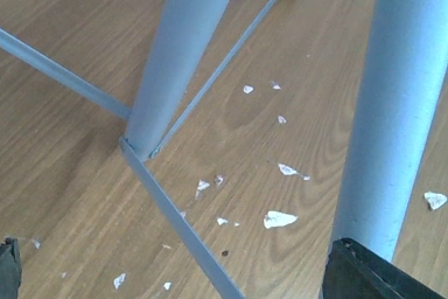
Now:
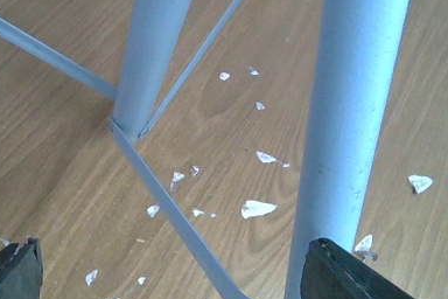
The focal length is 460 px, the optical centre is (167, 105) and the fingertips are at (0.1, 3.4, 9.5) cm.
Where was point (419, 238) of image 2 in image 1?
[434, 254]
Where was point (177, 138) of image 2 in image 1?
[203, 147]
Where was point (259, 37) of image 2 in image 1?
[281, 53]
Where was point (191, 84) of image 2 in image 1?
[216, 95]
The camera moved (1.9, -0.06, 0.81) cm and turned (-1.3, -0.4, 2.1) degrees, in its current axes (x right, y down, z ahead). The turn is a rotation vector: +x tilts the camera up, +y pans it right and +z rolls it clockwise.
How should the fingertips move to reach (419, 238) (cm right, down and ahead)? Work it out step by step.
Match in image 1: (434, 254)
Lens distortion: small
With the camera's turn undone = (434, 254) rotated by (1.3, 0.4, -2.1) degrees = (442, 233)
Disparity in x = 442 - 419 = 23 px
Pixels from centre = 442 - 167 = 275 px
Depth = (focal length * move right - pixels from centre * move ahead) / disparity = (460 * 1.9 - 275 * 0.81) / 23 = (874 - 222.75) / 23 = 651.25 / 23 = 28.3 cm
Right of the camera: about 15.7 cm
Down from the camera: about 8.3 cm
Offset = (right, down, depth) - fingertips = (15.7, 8.3, 28.3) - (0.1, 3.4, 9.5) = (15.6, 4.9, 18.8) cm
Between the fingers? no
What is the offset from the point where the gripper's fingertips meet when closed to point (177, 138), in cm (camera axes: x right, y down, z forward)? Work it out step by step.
Match in image 1: (203, 147)
Lens distortion: small
With the camera's turn undone = (203, 147) rotated by (1.3, 0.4, -2.1) degrees = (207, 135)
Disparity in x = 207 - 177 = 30 px
Pixels from centre = 207 - 167 = 40 px
Depth = (focal length * move right - pixels from centre * move ahead) / disparity = (460 * 1.9 - 40 * 0.81) / 30 = (874 - 32.4) / 30 = 841.6 / 30 = 28.1 cm
Right of the camera = (x - centre x) * depth / focal length = (177 - 167) * 28.1 / 460 = 0.6 cm
Down from the camera = (y - centre y) * depth / focal length = (138 - 105) * 28.1 / 460 = 2.0 cm
Offset = (right, down, depth) - fingertips = (0.6, 2.0, 28.1) - (0.1, 3.4, 9.5) = (0.5, -1.4, 18.6) cm
Between the fingers? no
